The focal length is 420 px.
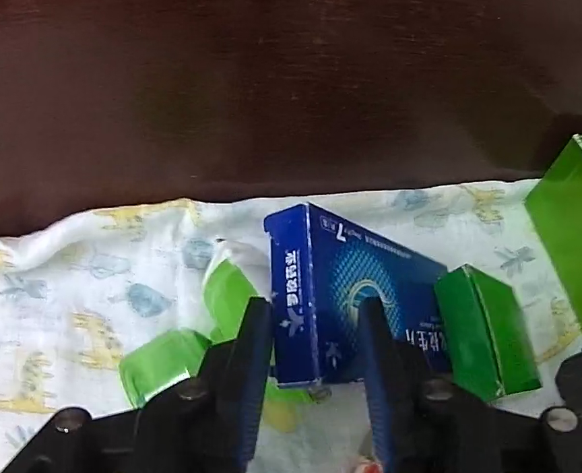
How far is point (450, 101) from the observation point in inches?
6.83

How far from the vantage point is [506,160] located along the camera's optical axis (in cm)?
21.9

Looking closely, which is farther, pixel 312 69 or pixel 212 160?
pixel 212 160

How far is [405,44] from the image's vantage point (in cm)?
14.5

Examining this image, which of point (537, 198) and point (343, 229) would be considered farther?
point (537, 198)

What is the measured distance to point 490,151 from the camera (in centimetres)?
20.9

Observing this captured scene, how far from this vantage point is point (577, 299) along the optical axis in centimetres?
20.6

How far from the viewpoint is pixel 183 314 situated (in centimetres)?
18.8

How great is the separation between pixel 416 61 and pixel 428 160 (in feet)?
0.21

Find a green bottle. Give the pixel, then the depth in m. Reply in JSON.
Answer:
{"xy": [157, 366], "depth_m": 0.146}

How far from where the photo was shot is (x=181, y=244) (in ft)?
0.68

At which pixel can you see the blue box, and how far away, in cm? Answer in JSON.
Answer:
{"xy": [352, 279], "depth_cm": 13.3}

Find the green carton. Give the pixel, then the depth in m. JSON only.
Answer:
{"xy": [487, 333], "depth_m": 0.147}

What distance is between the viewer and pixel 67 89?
131 millimetres

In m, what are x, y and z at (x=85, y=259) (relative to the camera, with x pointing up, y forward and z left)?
(-0.013, 0.194, 0.106)

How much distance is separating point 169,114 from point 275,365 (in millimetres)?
102

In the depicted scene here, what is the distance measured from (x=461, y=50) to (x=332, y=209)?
0.331 feet

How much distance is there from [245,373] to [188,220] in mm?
120

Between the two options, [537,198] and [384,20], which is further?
[537,198]

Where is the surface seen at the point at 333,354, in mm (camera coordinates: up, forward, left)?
(-33, 113, -12)
